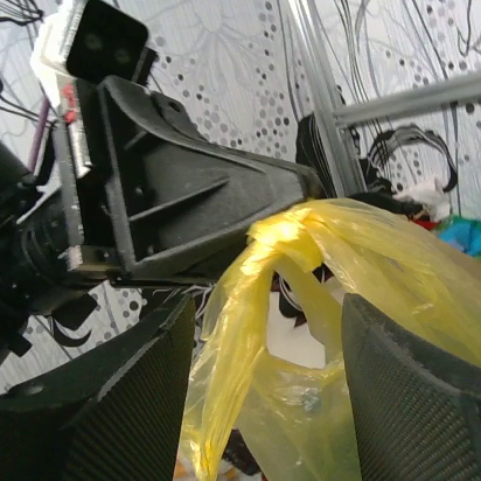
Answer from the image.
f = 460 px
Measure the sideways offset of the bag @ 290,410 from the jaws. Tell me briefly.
0.3 inches to the right, roughly.
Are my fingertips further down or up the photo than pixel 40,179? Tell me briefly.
The fingertips are further down in the photo.
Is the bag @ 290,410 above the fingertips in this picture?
No.
